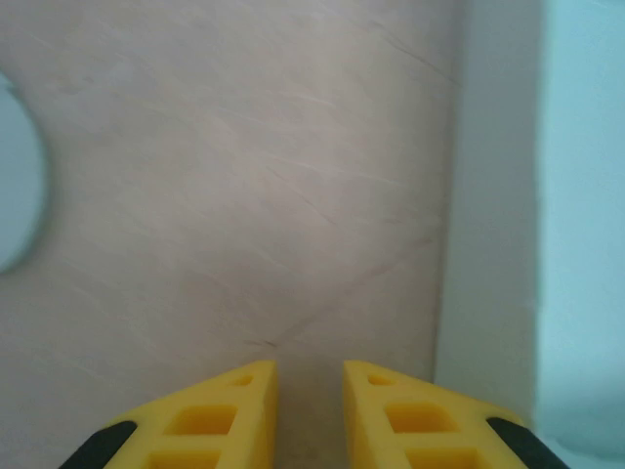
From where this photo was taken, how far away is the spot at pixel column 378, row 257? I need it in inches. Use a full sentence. From where the picture was taken, the spot at pixel column 378, row 257 is about 4.0 inches away.
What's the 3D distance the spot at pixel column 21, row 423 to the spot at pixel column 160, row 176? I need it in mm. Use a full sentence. The actual distance between the spot at pixel column 21, row 423 and the spot at pixel column 160, row 176 is close to 64 millimetres.
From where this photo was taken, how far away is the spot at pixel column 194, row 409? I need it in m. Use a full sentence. The spot at pixel column 194, row 409 appears at a camera distance of 0.071 metres.
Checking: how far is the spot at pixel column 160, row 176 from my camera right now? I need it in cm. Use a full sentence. The depth of the spot at pixel column 160, row 176 is 9.5 centimetres.
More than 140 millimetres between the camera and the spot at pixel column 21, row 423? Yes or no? no
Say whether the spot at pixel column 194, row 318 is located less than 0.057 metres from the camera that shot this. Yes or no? no
